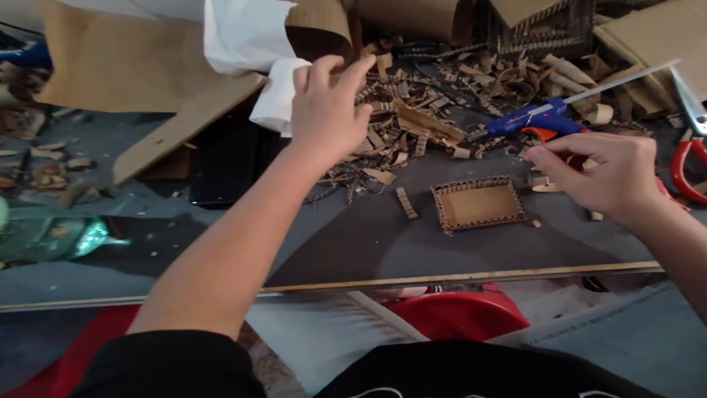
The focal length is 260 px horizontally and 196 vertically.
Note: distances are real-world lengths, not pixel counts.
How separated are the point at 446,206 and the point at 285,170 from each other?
17.8cm

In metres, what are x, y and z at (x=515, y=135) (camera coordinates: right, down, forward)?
(0.213, -0.115, 0.312)

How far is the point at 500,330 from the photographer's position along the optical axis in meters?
0.421

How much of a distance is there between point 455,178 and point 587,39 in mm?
313

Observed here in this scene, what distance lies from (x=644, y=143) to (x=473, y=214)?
171 mm

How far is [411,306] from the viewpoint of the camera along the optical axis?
475 mm

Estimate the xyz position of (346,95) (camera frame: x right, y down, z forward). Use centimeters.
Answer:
(-0.2, -13.5, 28.2)

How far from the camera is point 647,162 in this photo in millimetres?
150

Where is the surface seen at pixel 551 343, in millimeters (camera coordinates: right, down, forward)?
(272, 268, 277)

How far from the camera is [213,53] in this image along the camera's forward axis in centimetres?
43.5

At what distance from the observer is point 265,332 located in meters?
0.422

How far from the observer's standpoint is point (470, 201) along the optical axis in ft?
0.943

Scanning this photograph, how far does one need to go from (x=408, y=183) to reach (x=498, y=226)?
13.4 cm

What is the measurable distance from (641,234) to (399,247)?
0.236 metres

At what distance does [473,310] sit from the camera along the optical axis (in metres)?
0.440

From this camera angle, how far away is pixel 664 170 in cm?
23.4

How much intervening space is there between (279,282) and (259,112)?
0.319 meters

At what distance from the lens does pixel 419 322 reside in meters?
0.459
